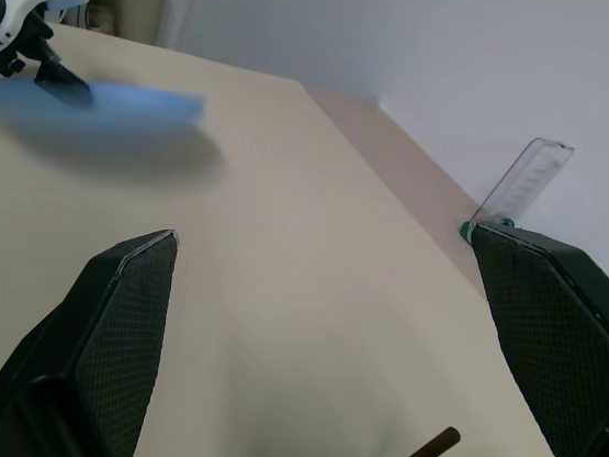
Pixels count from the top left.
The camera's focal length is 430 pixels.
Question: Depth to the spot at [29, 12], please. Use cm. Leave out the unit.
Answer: 33.1

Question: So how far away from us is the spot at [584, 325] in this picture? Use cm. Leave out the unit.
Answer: 6.6

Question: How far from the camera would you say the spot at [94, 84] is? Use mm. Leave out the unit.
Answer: 422

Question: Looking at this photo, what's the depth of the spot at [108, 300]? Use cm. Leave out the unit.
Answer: 6.4

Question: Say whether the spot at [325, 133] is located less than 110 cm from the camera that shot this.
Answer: Yes

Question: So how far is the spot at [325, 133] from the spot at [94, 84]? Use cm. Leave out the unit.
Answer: 34.1

